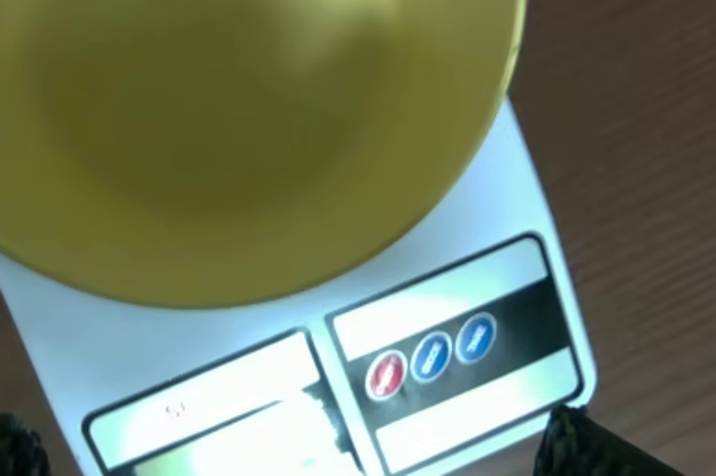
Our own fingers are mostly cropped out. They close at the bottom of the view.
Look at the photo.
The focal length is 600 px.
To be aimed dead at the pale yellow-green bowl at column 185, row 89, I should move in my camera view up.
The gap from the gripper tips to the white scale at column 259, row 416 is around 3.0 inches.
In the photo, the pale yellow-green bowl is found to the left of the gripper.
Along the gripper's pointing direction, the pale yellow-green bowl lies ahead of the fingertips by 3.0 inches.
